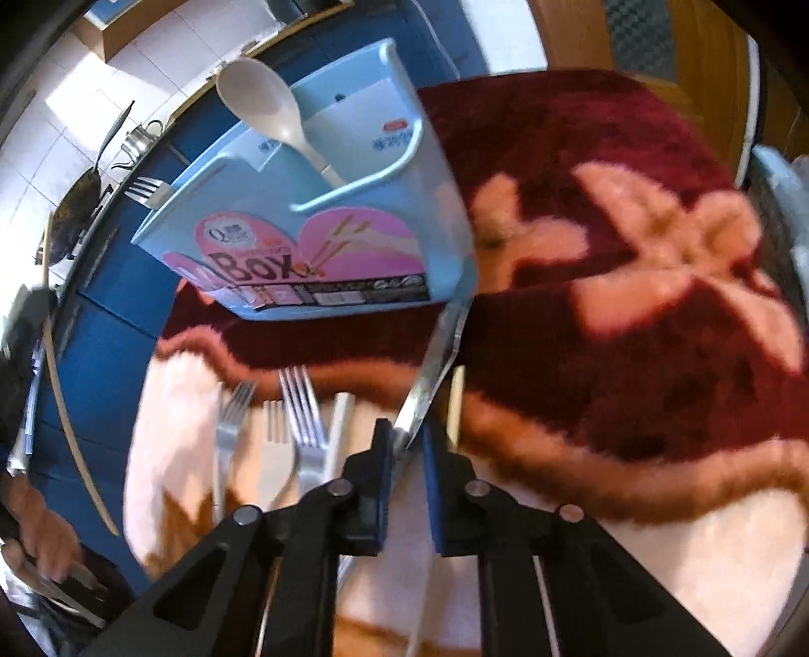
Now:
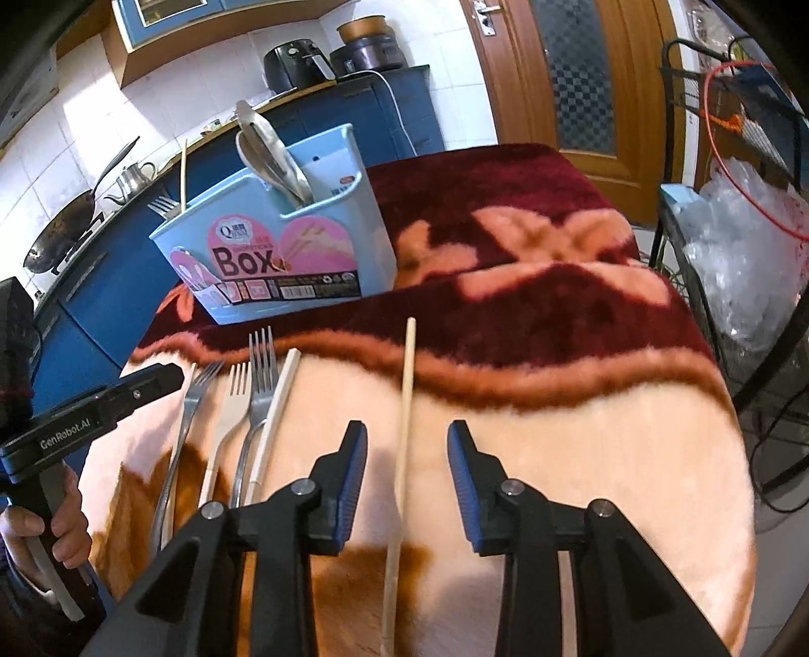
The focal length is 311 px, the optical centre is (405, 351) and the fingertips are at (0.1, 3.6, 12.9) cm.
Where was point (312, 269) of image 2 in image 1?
[356, 274]
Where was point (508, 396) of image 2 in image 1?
[632, 506]
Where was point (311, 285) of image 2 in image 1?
[357, 291]
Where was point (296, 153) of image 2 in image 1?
[312, 90]
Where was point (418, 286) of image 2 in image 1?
[517, 295]
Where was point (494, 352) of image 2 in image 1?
[624, 433]
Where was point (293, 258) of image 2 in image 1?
[325, 263]
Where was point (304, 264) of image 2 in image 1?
[343, 269]
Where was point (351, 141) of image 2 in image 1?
[395, 65]
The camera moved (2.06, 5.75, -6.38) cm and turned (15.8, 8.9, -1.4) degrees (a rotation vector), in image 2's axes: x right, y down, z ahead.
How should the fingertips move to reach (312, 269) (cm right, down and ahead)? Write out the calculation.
Match in image 1: (356, 274)
Lens distortion: small
With the camera's turn undone = (356, 274) rotated by (-15.8, -8.9, 1.4) degrees = (308, 358)
Shift in y = 358 - 269 = 89 px
Pixels from centre = 358 - 351 = 7 px
Depth = (focal length * move down - pixels from centre * move ahead) / shift = (311 * 5.75 - 7 * (-6.38)) / 89 = (1788.25 - (-44.66)) / 89 = 1832.91 / 89 = 20.6 cm
Right of the camera: about -6.5 cm
Down from the camera: about -5.8 cm
Offset = (right, down, depth) - fingertips = (-6.5, -5.8, 20.6) - (0.1, 3.6, 12.9) = (-6.6, -9.4, 7.7) cm
Between the fingers? no
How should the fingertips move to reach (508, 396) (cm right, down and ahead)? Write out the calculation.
Match in image 1: (632, 506)
Lens distortion: too large to triangulate
Depth: about 13.7 cm
Right of the camera: about 4.8 cm
Down from the camera: about 2.1 cm
Offset = (right, down, depth) - fingertips = (4.8, 2.1, 13.7) - (0.1, 3.6, 12.9) = (4.7, -1.5, 0.8) cm
Between the fingers? maybe
